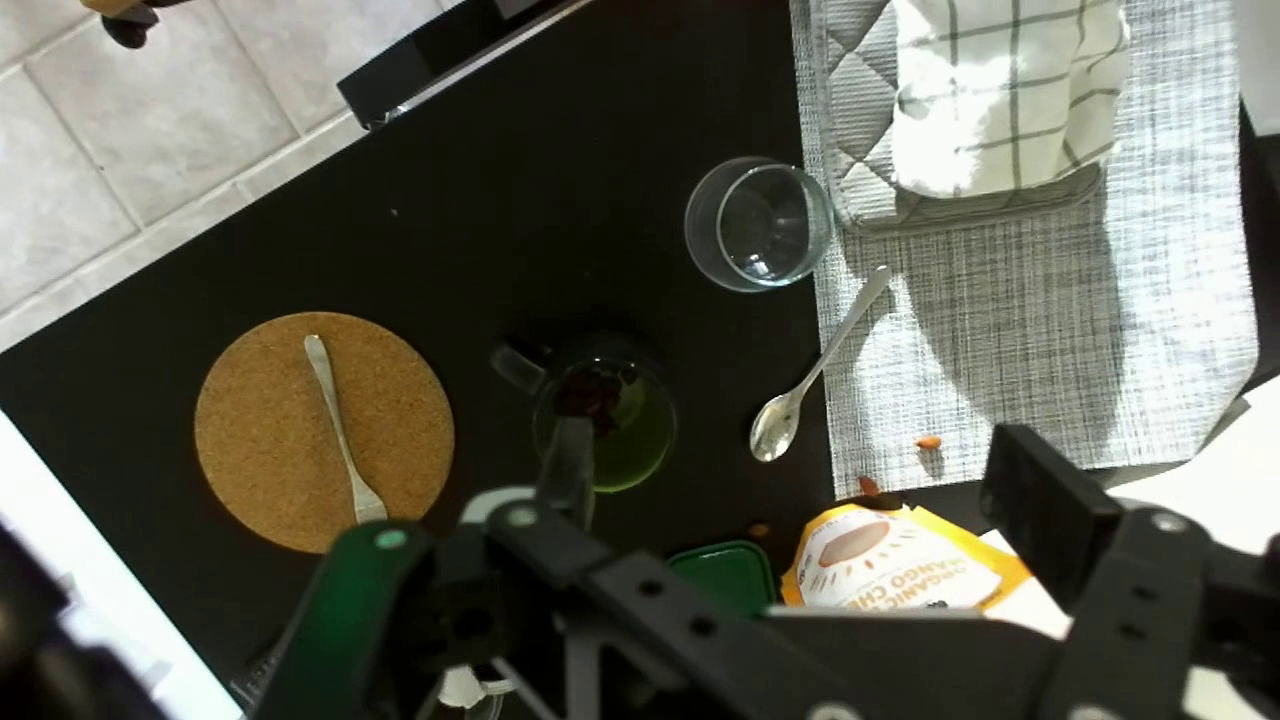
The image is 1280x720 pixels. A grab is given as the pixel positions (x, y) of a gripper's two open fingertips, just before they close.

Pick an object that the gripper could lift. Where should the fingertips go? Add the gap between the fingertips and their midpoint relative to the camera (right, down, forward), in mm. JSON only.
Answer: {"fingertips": [[746, 399], [807, 421]], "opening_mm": 51, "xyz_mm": [102, 36, 562]}

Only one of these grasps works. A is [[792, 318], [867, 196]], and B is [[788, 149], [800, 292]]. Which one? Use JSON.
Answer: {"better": "B", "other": "slips"}

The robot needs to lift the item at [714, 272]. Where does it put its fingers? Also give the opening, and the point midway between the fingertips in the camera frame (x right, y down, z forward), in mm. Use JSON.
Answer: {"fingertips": [[752, 299], [816, 170]], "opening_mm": 90, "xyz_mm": [89, -81, 468]}

